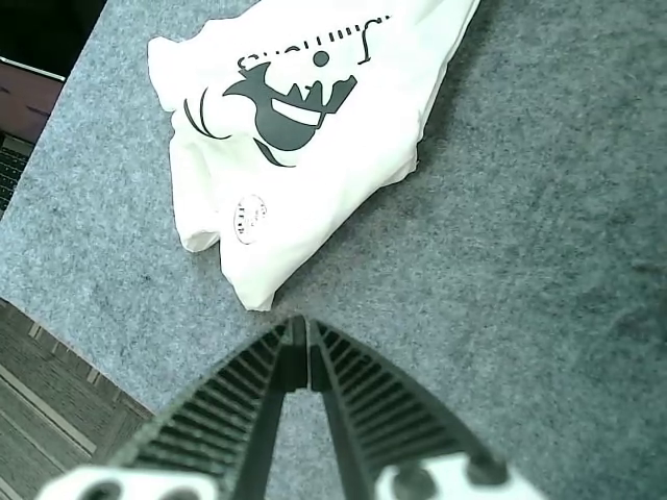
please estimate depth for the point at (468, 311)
about 23.4 centimetres
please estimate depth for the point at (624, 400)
about 21.4 centimetres
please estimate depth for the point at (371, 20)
about 23.9 centimetres
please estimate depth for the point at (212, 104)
about 24.7 centimetres
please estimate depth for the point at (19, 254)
about 30.3 centimetres
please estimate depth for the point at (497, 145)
about 24.2 centimetres
